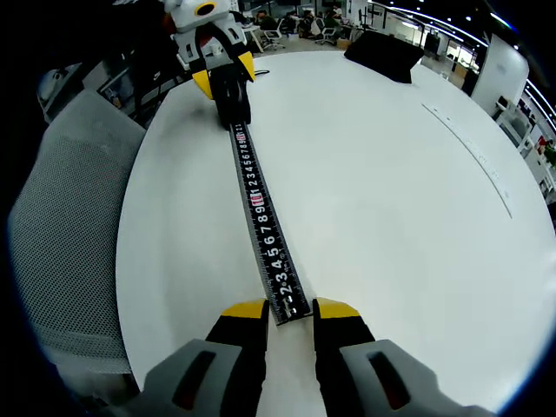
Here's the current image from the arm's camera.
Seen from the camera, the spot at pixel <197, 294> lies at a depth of thirteen centimetres.
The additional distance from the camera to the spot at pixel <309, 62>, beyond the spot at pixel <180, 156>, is sixteen centimetres.
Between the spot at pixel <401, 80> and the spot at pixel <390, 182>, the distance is thirty-nine centimetres.
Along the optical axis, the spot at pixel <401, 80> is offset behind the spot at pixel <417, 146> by eleven centimetres.
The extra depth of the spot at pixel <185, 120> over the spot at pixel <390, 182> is ten centimetres.
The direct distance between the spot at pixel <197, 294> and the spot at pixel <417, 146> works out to thirty-one centimetres.
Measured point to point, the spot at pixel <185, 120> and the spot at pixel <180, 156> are eleven centimetres apart.
